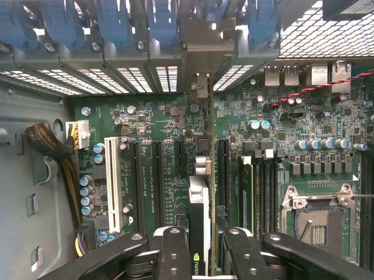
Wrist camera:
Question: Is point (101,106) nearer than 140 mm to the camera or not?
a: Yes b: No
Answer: b

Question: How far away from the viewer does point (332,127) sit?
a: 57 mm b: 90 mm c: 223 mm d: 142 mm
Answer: c

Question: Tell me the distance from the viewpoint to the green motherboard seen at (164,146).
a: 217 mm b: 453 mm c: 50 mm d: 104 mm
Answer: a

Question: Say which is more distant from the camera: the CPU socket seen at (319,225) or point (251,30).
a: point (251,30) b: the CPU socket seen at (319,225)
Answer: b

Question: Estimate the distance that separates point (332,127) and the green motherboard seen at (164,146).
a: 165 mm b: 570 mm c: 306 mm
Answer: a

